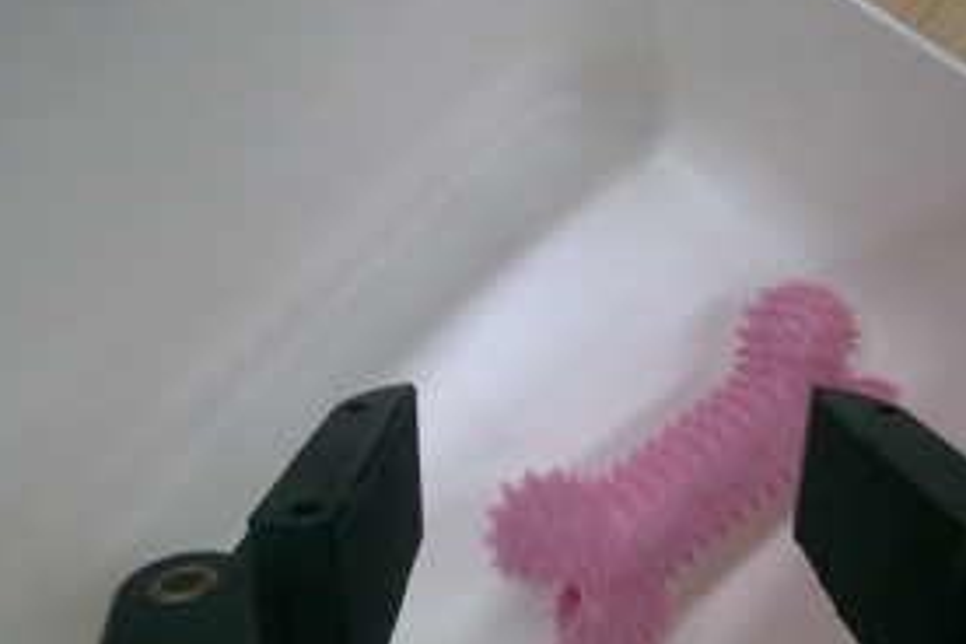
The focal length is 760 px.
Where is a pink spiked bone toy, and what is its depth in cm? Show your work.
Location: (596, 537)
Edges: (554, 590), (845, 366)
Span in the image = sqrt((845 - 554)^2 + (590 - 366)^2) = 367 px
Real span: about 10.2 cm
Depth = focal length * real span / span in the image = 760 * 10.2 / 367 = 21.1 cm
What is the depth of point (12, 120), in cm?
13.5
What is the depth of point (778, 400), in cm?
20.7
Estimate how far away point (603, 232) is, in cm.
24.8
